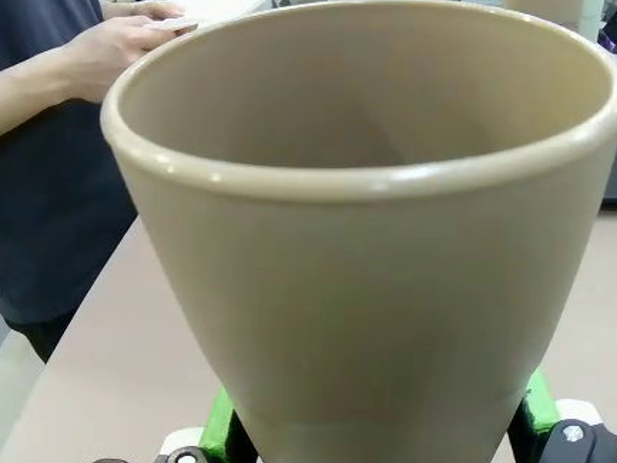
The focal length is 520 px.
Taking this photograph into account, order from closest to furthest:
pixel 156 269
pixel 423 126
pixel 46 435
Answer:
pixel 423 126 < pixel 46 435 < pixel 156 269

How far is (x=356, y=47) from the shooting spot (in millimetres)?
108

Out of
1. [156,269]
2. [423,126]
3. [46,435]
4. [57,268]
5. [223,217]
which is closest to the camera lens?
[223,217]

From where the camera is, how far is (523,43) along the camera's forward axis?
9.0cm

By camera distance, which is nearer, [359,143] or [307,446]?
[307,446]

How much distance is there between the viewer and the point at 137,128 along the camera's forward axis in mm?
78

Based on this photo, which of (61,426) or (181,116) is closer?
(181,116)

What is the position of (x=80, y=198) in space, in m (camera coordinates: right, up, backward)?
(-0.269, 0.037, -0.567)

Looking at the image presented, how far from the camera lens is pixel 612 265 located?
1.037 ft

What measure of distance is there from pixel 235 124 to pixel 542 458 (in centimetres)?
9.2

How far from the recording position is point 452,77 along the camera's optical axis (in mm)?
106

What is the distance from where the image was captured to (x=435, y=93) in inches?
4.33

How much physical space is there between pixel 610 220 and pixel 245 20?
362 millimetres

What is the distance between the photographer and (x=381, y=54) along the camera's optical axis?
109 mm

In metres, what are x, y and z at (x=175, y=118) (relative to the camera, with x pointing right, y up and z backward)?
(-0.025, 0.021, -0.092)

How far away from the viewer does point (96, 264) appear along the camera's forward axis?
23.60 inches

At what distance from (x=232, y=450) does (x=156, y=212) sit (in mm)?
68

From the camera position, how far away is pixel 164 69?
0.088 meters

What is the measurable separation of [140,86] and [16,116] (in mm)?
447

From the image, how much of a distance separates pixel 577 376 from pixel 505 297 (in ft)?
0.764

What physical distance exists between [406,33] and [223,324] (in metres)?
0.074

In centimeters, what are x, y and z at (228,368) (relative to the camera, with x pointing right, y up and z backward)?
(-1.3, -2.2, -8.1)

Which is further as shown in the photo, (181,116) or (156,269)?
(156,269)
